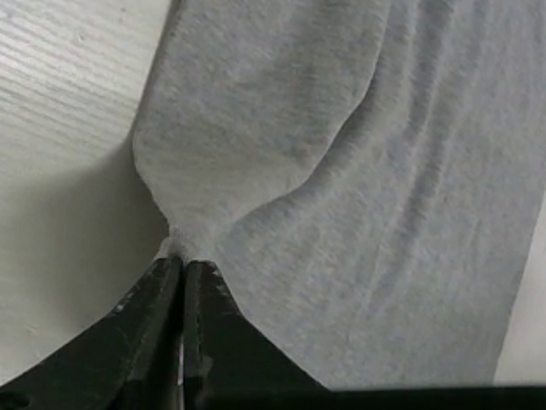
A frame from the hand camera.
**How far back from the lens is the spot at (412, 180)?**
The camera is separated from the spot at (412, 180) by 13.7 inches.

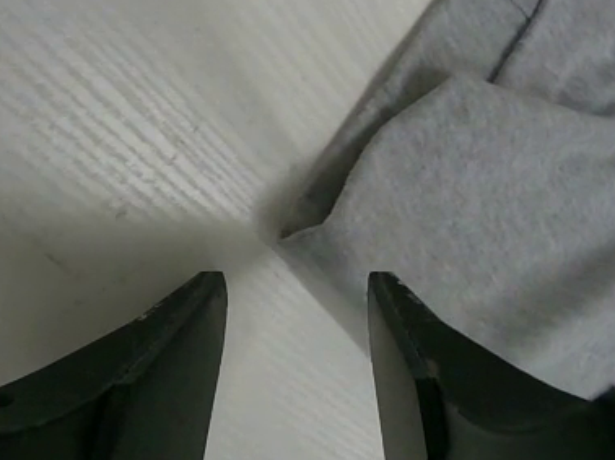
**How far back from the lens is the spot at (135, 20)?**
The camera is separated from the spot at (135, 20) by 5.1 inches.

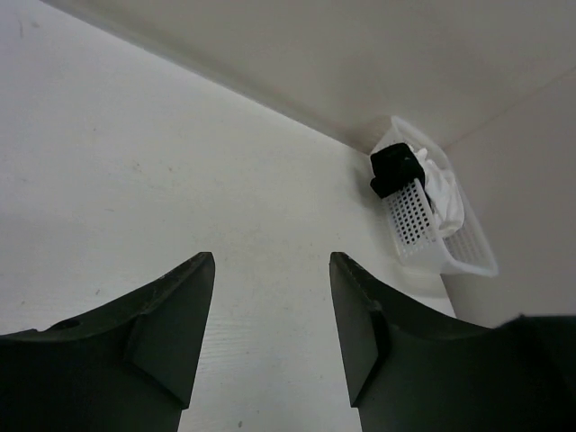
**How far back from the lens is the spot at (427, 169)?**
The camera is separated from the spot at (427, 169) by 30.1 inches.

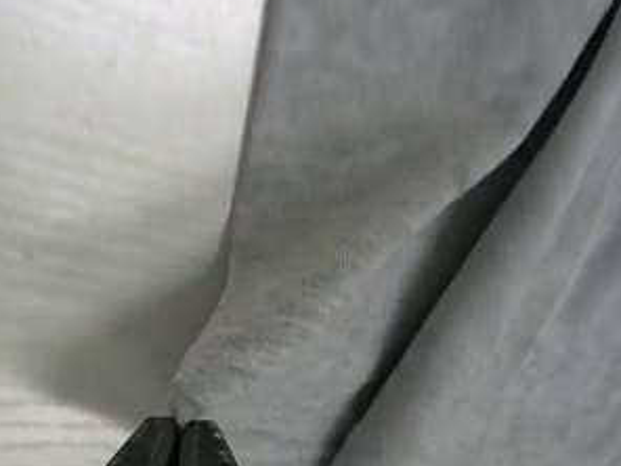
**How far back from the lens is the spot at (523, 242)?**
The camera is separated from the spot at (523, 242) by 8.7 inches.

